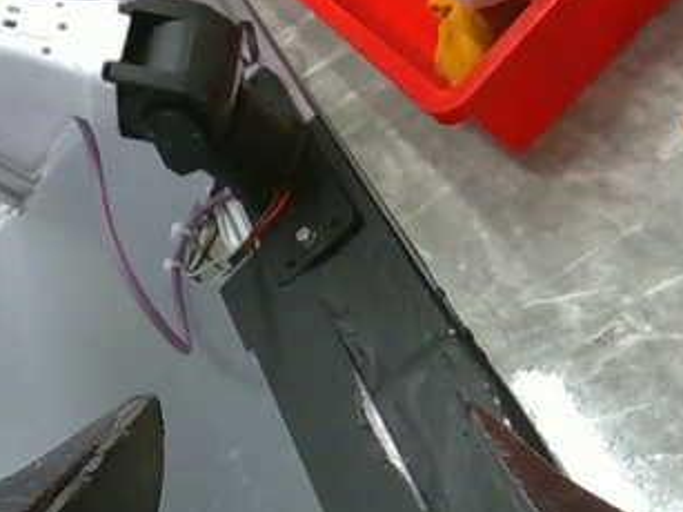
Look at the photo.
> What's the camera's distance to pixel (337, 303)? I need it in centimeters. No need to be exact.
It's 54cm away.
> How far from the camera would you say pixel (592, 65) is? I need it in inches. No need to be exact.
Roughly 19in.
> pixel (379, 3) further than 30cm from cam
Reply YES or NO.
YES
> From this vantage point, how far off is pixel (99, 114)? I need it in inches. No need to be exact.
About 21in from the camera.
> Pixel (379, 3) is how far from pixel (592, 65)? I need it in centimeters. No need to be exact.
It comes to 21cm.
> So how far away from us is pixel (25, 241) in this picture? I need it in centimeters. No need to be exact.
That's 83cm.
